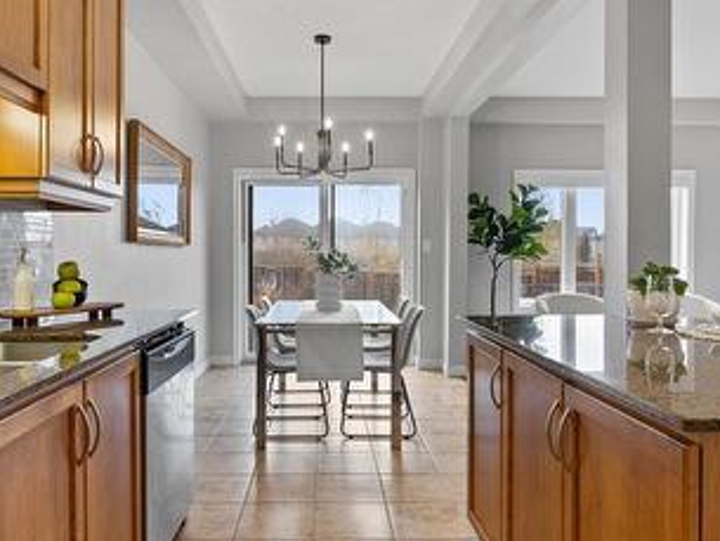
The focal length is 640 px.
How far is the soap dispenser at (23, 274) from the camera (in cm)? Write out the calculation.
Endpoints: (23, 245), (23, 309)
True span ≈ 22.5 cm
Apparent span = 309 - 245 = 64 px
Distance from the camera = focal length × true span / apparent span = 640 × 22.5 / 64 = 225.0 cm
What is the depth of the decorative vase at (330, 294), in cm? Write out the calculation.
Endpoints: (329, 273), (329, 312)
True span ≈ 27.2 cm
Apparent span = 312 - 273 = 39 px
Distance from the camera = focal length × true span / apparent span = 640 × 27.2 / 39 = 446.4 cm
